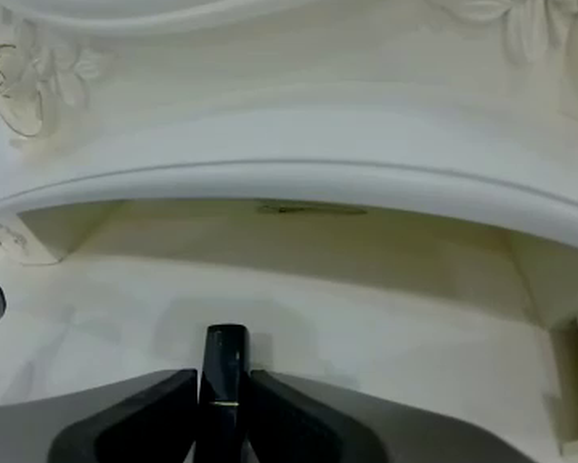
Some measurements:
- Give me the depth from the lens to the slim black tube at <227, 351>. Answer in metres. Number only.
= 0.103
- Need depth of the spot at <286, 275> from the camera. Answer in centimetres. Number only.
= 15.3
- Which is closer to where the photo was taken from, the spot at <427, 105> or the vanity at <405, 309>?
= spot at <427, 105>
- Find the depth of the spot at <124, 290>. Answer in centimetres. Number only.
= 14.6
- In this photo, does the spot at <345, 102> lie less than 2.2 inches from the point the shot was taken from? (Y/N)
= N
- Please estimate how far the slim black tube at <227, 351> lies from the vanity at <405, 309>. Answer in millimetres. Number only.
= 99
